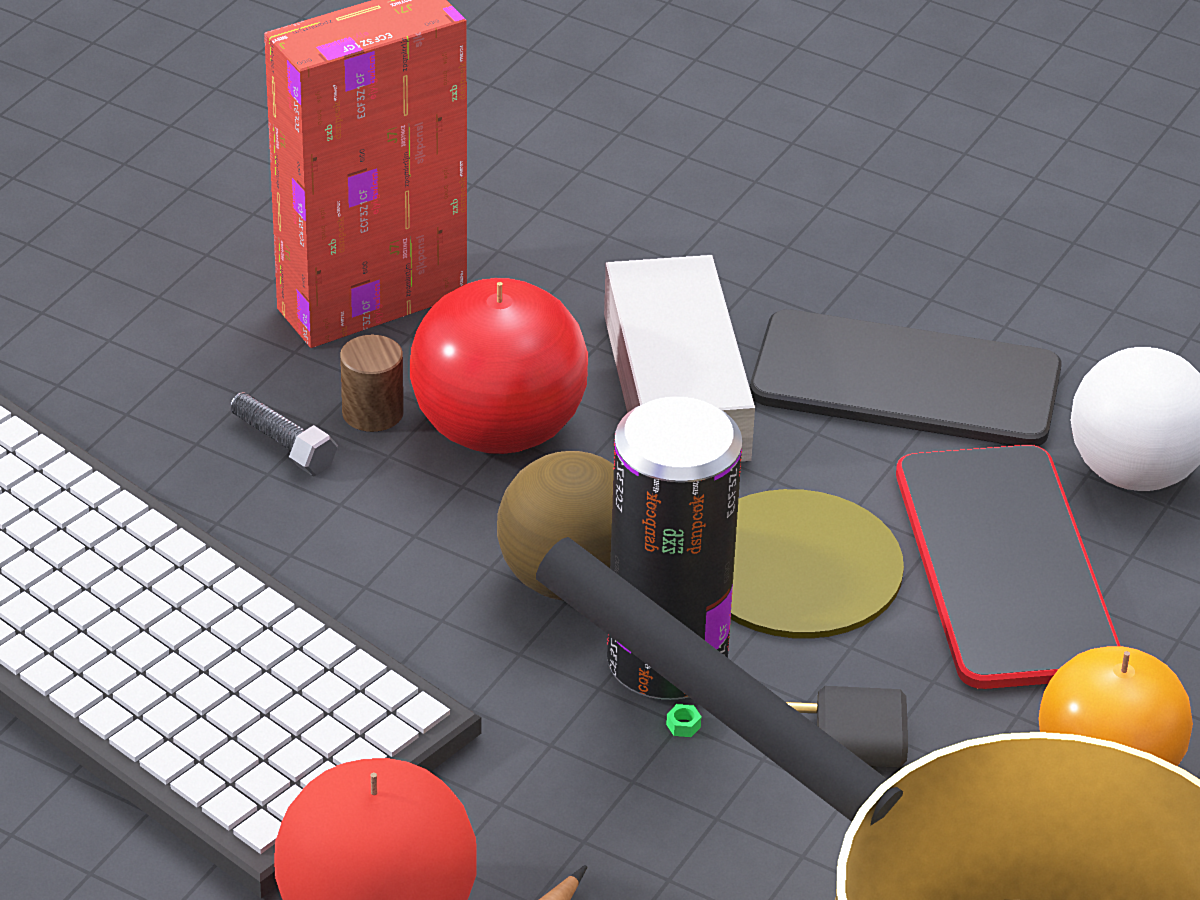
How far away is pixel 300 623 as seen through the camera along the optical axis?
4.927 ft

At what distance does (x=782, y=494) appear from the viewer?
159.4 centimetres

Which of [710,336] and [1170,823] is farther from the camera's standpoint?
[710,336]

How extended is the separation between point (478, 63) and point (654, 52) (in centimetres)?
9.7

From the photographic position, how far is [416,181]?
1.646 metres

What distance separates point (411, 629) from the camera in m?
1.525

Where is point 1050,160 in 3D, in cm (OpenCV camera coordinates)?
(23.7, -15.2, 180.9)

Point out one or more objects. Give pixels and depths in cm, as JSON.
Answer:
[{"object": "phone", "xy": [1003, 563], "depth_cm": 155.6}, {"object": "bolt", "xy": [299, 441], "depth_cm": 159.4}]

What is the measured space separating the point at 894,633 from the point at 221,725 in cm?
30.3

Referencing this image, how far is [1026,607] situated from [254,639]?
0.343m

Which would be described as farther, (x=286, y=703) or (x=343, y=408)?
(x=343, y=408)

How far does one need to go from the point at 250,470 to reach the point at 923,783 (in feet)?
1.339

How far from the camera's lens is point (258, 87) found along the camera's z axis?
1.843 m

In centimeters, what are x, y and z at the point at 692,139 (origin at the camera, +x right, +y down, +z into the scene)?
(4.9, -16.4, 181.6)

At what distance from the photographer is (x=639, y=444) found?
1418 mm

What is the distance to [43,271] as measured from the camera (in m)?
1.716

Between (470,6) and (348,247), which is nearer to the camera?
(348,247)

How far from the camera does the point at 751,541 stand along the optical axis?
156.9 centimetres
